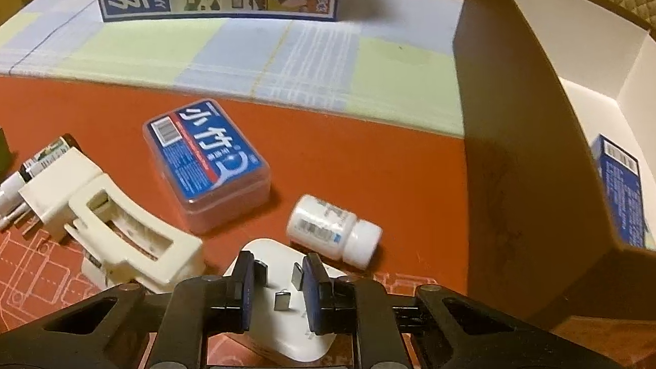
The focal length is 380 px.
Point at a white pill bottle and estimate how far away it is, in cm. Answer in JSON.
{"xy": [331, 231], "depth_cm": 19.0}
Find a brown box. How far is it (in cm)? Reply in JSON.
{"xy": [541, 92], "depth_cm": 14.0}
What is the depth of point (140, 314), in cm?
8.4
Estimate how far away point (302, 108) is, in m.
0.29
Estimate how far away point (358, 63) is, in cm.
33.8
